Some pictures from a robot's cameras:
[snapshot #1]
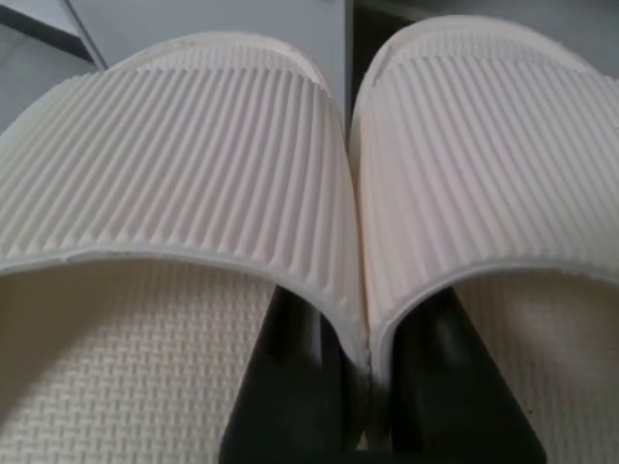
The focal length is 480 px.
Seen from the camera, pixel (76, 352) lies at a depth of 12.2 cm.
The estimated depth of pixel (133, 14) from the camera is 40.8 cm.
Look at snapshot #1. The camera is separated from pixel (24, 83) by 145.0 cm.
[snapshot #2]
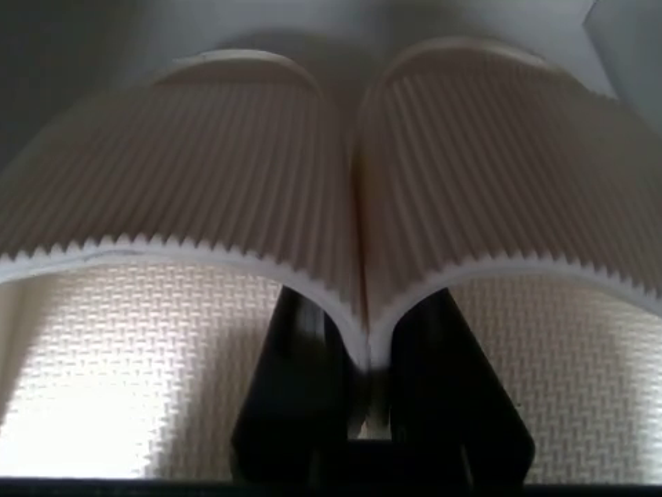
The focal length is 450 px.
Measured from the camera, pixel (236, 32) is 27.6 cm away.
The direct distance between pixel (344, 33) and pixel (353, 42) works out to 0.8 cm.
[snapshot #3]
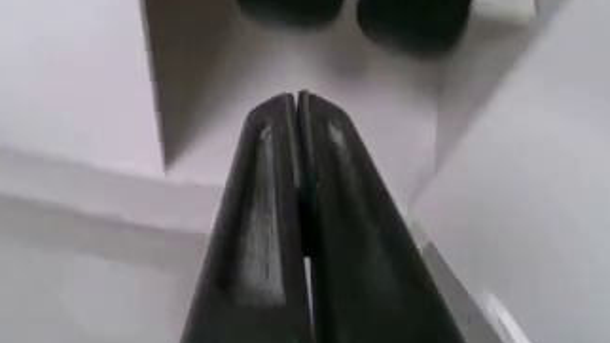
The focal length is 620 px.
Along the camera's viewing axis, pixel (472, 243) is 58.3 cm out.
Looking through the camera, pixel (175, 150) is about 59.1 cm away.
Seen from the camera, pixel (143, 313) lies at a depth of 78.8 cm.
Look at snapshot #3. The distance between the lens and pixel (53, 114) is 52.6 cm.
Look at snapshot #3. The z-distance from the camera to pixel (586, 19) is 36.9 cm.
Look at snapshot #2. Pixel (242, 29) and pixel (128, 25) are 6.7 cm apart.
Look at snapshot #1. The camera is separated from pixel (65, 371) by 12.0 cm.
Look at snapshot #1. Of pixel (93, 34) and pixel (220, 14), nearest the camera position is pixel (220, 14).
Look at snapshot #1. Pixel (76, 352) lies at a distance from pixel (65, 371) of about 0.5 cm.
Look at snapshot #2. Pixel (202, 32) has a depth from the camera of 27.4 cm.
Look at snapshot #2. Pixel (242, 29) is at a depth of 27.5 cm.
